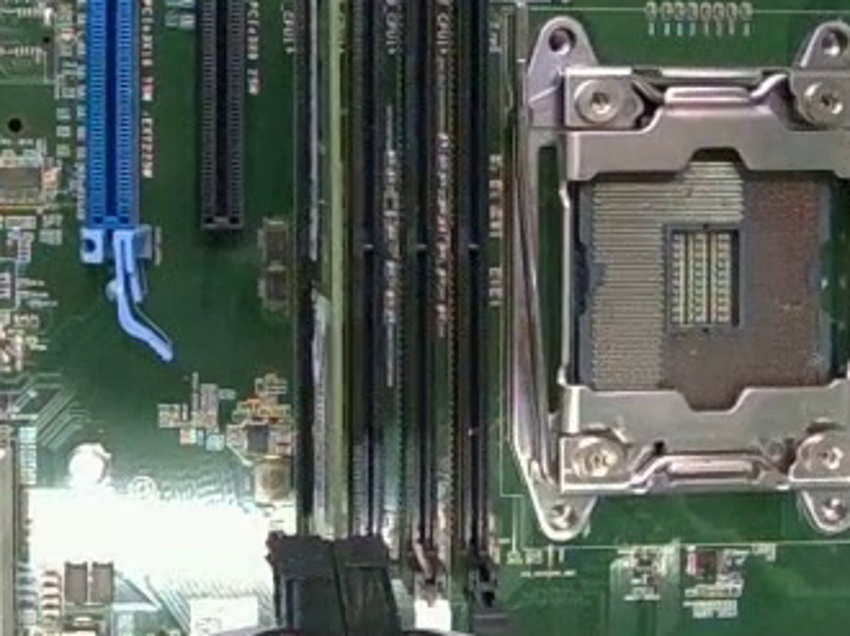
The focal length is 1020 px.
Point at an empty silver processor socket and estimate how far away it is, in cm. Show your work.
Pixel: (714, 271)
Opposite edges: (713, 70), (713, 490)
Apparent size = 490 - 70 = 420 px
Physical size ~ 8.3 cm
Distance from the camera = focal length * physical size / apparent size = 1020 * 8.3 / 420 = 20.2 cm
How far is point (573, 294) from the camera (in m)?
0.20
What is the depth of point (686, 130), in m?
0.20
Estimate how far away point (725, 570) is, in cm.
20.4
